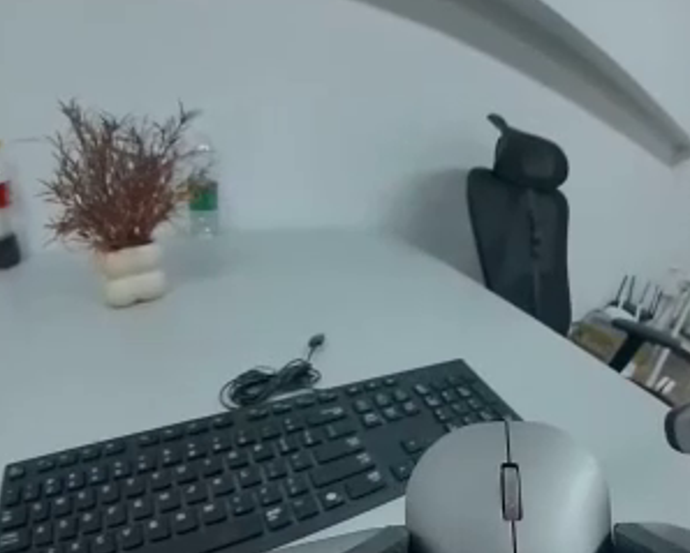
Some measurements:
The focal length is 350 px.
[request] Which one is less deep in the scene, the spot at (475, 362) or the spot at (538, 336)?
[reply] That would be the spot at (475, 362).
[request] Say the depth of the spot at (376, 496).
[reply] About 0.225 m from the camera.
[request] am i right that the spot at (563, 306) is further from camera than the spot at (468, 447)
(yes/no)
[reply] Yes.
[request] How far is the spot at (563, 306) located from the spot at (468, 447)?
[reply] Approximately 1.086 m.
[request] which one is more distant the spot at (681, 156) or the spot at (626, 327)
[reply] The farther one is the spot at (681, 156).
